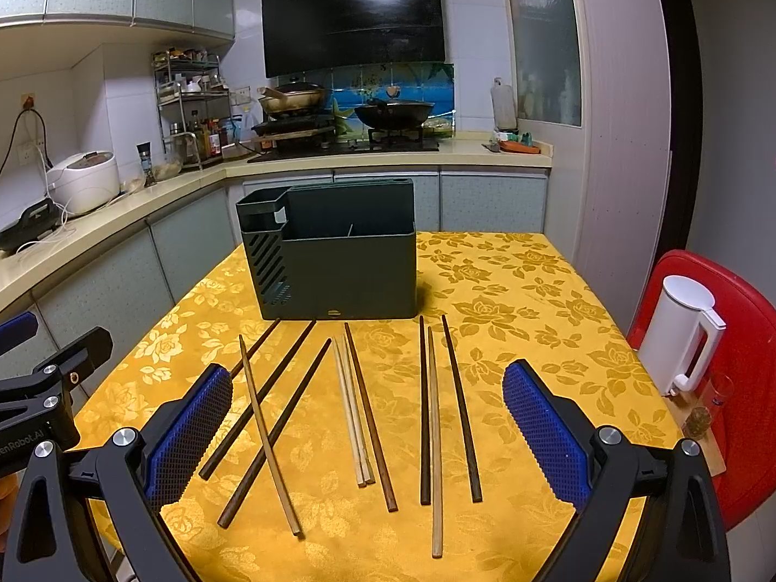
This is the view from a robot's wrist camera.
Does the dark utensil holder stretch wider than 10 centimetres? -> yep
Which is at less depth: the darker chopstick seen at (362, 389) or the rice cooker? -> the darker chopstick
